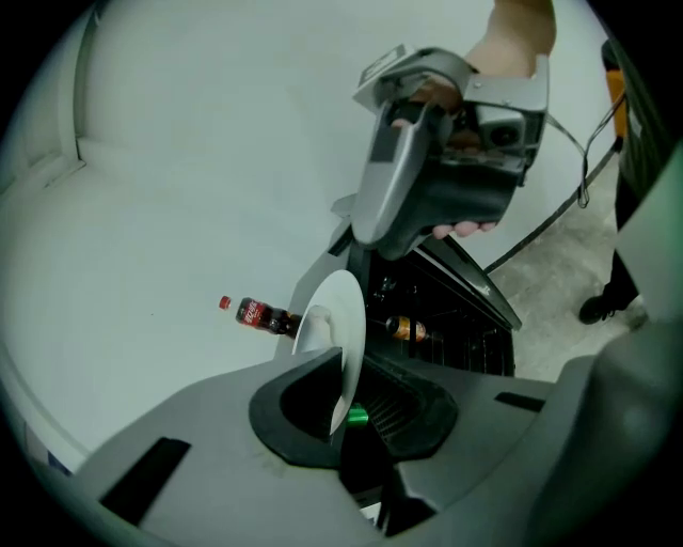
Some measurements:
nearer item, point [386, 137] vs point [460, 262]: point [386, 137]
extra depth of point [381, 236] over point [255, 412]: 2.8 inches
greater camera distance (point [202, 193], point [295, 137]): point [202, 193]
point [395, 324] depth (from camera): 16.6 inches
